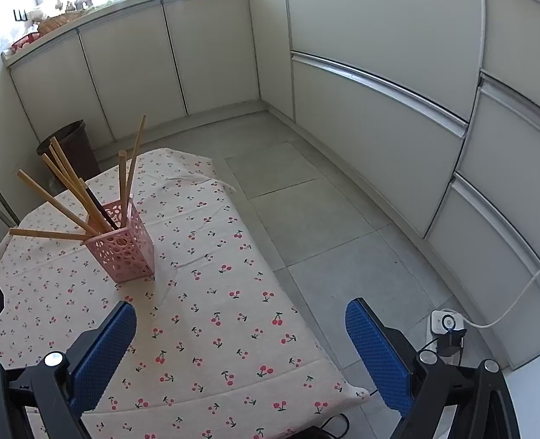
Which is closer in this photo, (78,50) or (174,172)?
(174,172)

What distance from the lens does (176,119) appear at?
123.5 centimetres

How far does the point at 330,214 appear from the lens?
0.81 m

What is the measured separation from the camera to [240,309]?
12.49 inches

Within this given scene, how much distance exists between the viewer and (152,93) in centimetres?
108.2

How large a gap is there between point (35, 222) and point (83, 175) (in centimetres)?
55.1

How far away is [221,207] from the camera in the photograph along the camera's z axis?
1.502 feet

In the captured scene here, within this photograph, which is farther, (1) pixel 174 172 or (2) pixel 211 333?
(1) pixel 174 172

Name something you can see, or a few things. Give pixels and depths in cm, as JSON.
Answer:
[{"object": "holder", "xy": [124, 250], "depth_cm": 31.0}, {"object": "power socket", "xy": [442, 324], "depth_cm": 47.3}]

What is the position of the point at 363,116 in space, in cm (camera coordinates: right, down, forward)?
(27.1, -29.3, 67.6)

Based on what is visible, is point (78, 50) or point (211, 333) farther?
point (78, 50)

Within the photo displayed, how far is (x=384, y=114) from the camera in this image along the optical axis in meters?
0.59

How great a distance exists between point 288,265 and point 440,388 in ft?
2.10

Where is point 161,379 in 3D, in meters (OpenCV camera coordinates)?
(-0.124, 0.189, 0.248)

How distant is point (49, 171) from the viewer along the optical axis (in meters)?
0.98

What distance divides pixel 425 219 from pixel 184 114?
118.9 centimetres

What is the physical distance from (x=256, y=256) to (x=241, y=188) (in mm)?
572

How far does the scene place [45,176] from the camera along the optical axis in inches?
36.40
